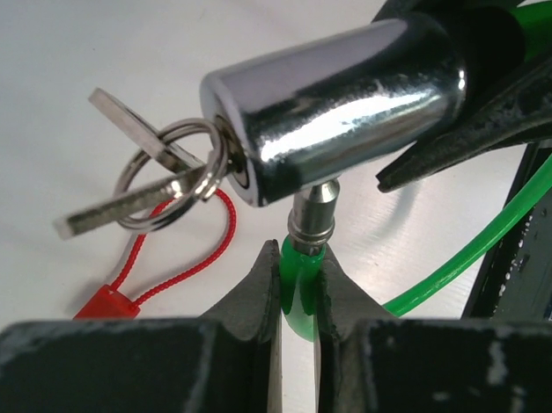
1. open gripper how much for the chrome lock barrel?
2.1 cm
2. Give me the depth of the chrome lock barrel.
5.6 cm
